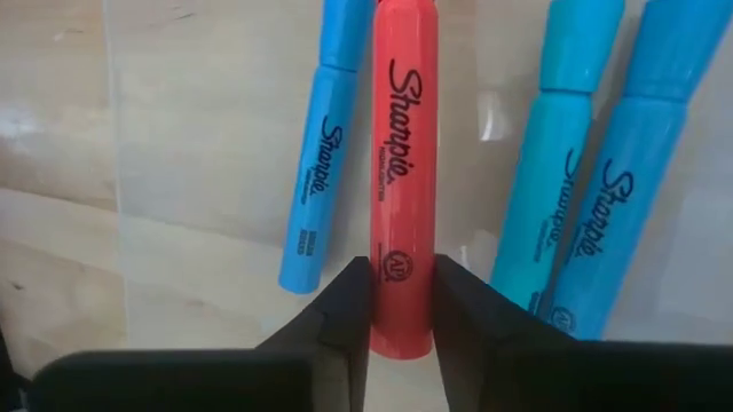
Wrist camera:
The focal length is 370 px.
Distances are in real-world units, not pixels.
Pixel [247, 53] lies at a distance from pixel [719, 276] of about 19.0 centimeters.
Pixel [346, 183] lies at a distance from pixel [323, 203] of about 1.5 centimeters.
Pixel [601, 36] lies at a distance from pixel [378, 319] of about 9.6 centimeters.
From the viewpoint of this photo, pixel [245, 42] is 16.2 centimeters away.
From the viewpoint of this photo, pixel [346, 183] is 15.7 centimeters away.
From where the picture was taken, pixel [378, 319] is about 9.6 centimeters away.
